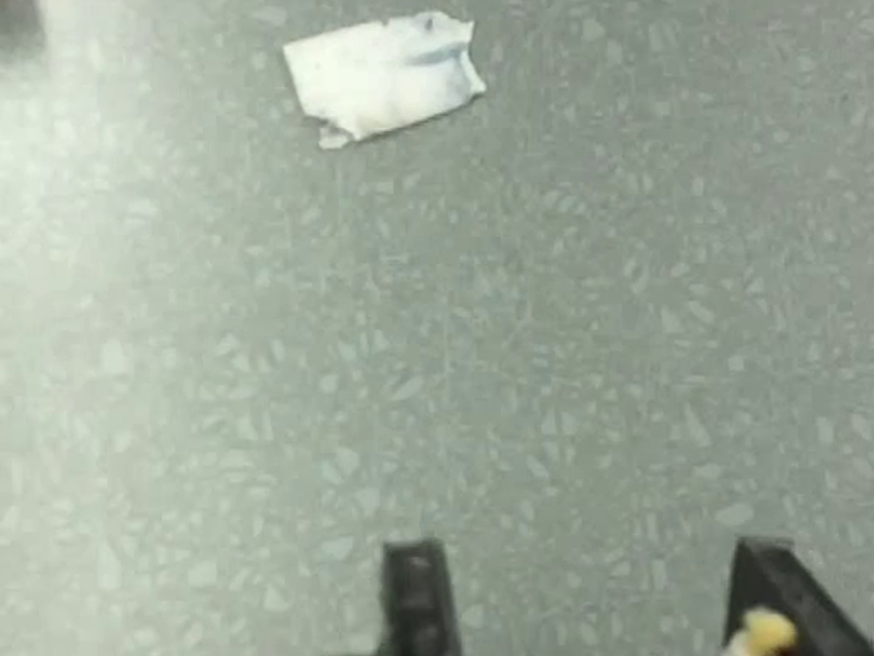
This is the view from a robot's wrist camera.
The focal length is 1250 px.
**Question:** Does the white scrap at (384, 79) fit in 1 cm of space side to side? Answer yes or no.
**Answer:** no

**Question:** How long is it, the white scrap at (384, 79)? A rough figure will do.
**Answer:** 4 cm

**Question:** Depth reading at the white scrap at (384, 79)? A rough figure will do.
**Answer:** 27 cm

